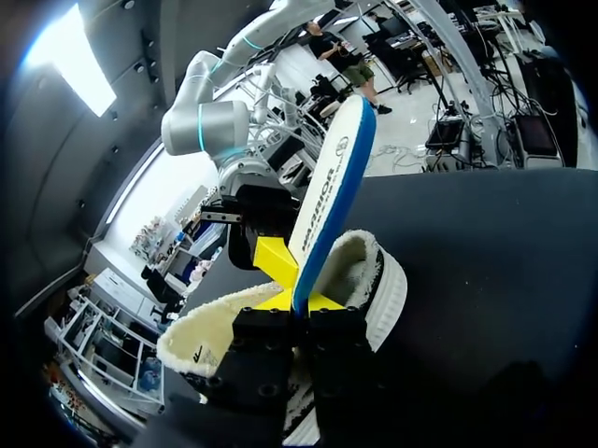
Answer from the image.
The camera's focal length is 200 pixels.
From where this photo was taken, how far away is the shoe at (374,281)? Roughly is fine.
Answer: That's 11 cm.
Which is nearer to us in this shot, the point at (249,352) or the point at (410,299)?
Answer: That would be the point at (249,352).
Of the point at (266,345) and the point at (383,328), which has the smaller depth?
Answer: the point at (266,345)
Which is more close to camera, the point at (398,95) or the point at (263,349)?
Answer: That's the point at (263,349).
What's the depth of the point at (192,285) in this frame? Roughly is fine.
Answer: I'd say 117 cm.
